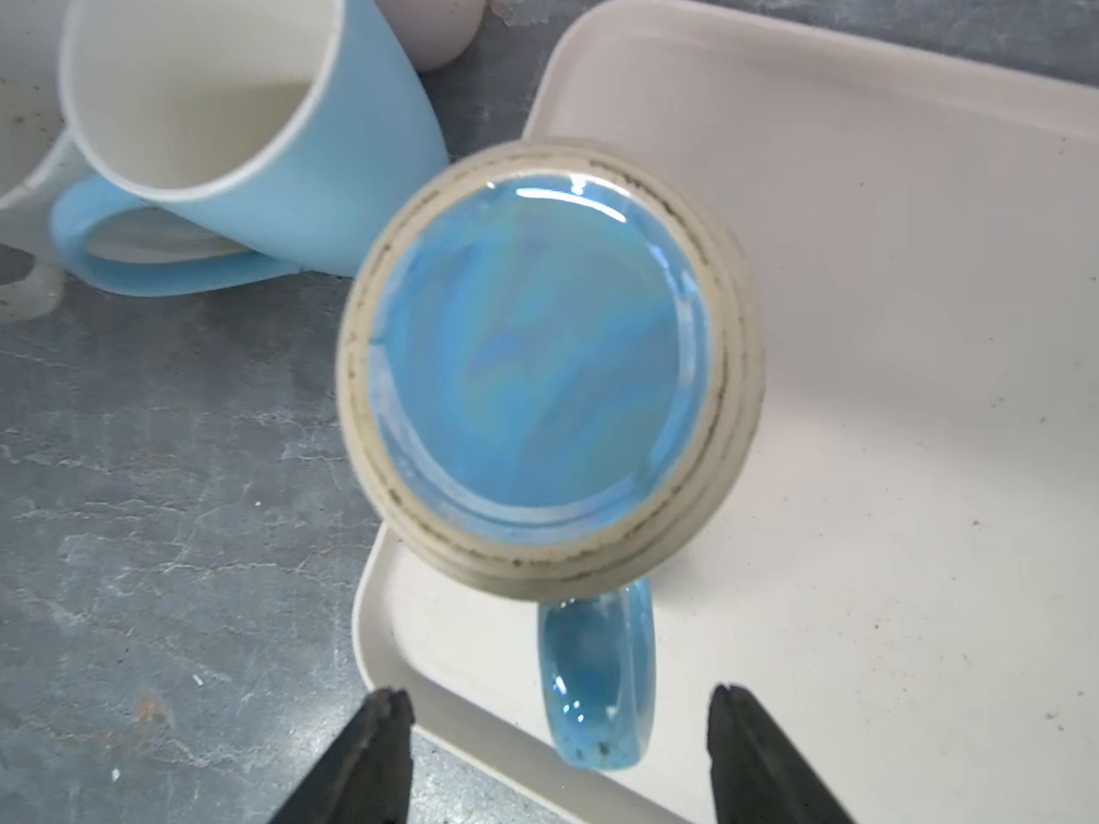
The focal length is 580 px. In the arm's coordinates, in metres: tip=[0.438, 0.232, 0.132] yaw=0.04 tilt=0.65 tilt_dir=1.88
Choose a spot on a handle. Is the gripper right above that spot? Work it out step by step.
Handle: pixel (597, 643)
Spot straight below the gripper: (576, 671)
Offset right in the image ≈ 0.004 m
Offset up in the image ≈ 0.005 m
Image right, in the arm's axes = (cos(yaw), sin(yaw)) = (cos(0.04), sin(0.04)) = (0.999, 0.040)
Image up, in the arm's axes = (-sin(yaw), cos(yaw)) = (-0.040, 0.999)
Move = offset right · image right + offset up · image up = 0.004 · (0.999, 0.040) + 0.005 · (-0.040, 0.999) = (0.004, 0.005) m
Target = tip + move = (0.438, 0.232) + (0.004, 0.005) = (0.442, 0.237) m
Length of the move = √(0.004² + 0.005²) = 0.006 m
Lined up (within 0.02 m)? 0.006 < 0.02, so yes
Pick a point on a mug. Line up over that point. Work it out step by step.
Mug: pixel (552, 368)
Spot straight below the gripper: (576, 671)
Offset right in the image ≈ -0.001 m
Offset up in the image ≈ 0.055 m
Image right, in the arm's axes = (cos(yaw), sin(yaw)) = (cos(0.04), sin(0.04)) = (0.999, 0.040)
Image up, in the arm's axes = (-sin(yaw), cos(yaw)) = (-0.040, 0.999)
Move = offset right · image right + offset up · image up = -0.001 · (0.999, 0.040) + 0.055 · (-0.040, 0.999) = (-0.003, 0.055) m
Target = tip + move = (0.438, 0.232) + (-0.003, 0.055) = (0.435, 0.287) m
Length of the move = √((-0.003)² + 0.055²) = 0.055 m
Lined up to begin with (within 0.02 m)? 0.055 ≥ 0.02, so no
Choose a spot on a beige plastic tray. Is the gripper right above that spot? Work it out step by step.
Beige plastic tray: pixel (1037, 575)
Spot straight below the gripper: (576, 671)
Offset right in the image ≈ 0.133 m
Offset up in the image ≈ 0.007 m
Image right, in the arm's axes = (cos(yaw), sin(yaw)) = (cos(0.04), sin(0.04)) = (0.999, 0.040)
Image up, in the arm's axes = (-sin(yaw), cos(yaw)) = (-0.040, 0.999)
Move = offset right · image right + offset up · image up = 0.133 · (0.999, 0.040) + 0.007 · (-0.040, 0.999) = (0.133, 0.012) m
Target = tip + move = (0.438, 0.232) + (0.133, 0.012) = (0.571, 0.244) m
Length of the move = √(0.133² + 0.012²) = 0.134 m
Lined up (within 0.02 m)? 0.134 ≥ 0.02, so no
